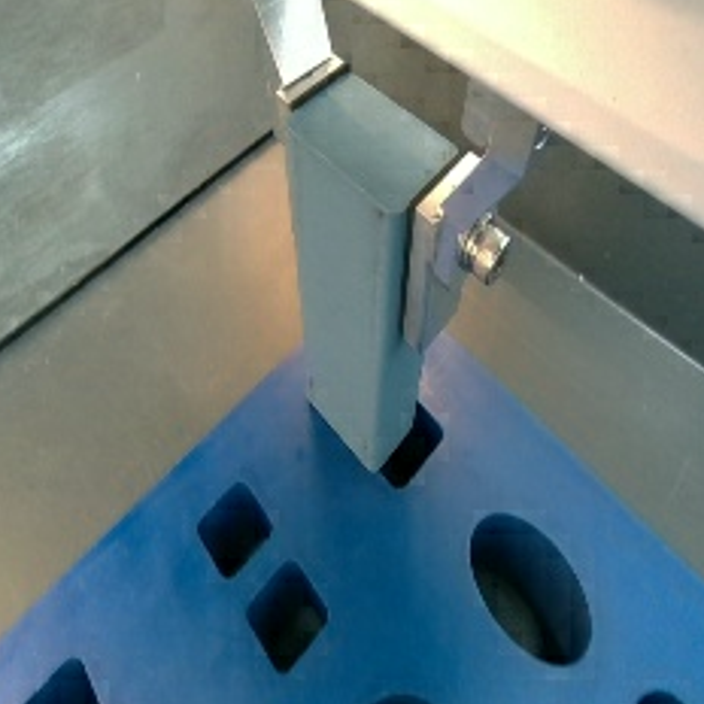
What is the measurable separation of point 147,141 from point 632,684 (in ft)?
1.14

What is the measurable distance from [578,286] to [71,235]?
0.32 meters

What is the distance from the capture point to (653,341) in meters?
0.27

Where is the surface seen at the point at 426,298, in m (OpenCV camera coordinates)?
(0.018, -0.010, 0.118)

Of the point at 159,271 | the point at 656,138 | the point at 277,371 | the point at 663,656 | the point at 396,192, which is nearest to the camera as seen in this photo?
the point at 656,138

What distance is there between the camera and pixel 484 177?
0.10 meters

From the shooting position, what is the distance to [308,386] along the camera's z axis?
0.644 feet

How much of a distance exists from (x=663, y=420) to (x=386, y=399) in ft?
0.59

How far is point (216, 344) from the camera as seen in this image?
11.06 inches

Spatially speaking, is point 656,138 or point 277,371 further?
point 277,371

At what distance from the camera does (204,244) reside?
32.1 cm

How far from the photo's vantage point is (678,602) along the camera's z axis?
0.16 metres

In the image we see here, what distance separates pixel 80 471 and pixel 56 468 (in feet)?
0.05

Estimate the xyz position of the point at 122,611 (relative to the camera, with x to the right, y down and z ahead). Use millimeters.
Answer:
(-82, 70, 166)

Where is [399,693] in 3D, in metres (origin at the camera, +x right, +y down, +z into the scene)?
(0.015, 0.083, 0.152)

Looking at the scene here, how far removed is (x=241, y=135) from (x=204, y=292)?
4.38 inches

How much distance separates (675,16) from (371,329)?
81mm

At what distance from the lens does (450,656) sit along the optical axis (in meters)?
0.16

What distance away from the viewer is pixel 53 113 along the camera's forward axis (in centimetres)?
30.1

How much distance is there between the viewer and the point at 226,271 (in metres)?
0.31

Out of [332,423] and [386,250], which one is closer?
[386,250]

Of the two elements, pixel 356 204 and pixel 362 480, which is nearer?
pixel 356 204

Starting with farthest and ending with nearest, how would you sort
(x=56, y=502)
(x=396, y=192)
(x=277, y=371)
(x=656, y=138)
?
(x=56, y=502) → (x=277, y=371) → (x=396, y=192) → (x=656, y=138)
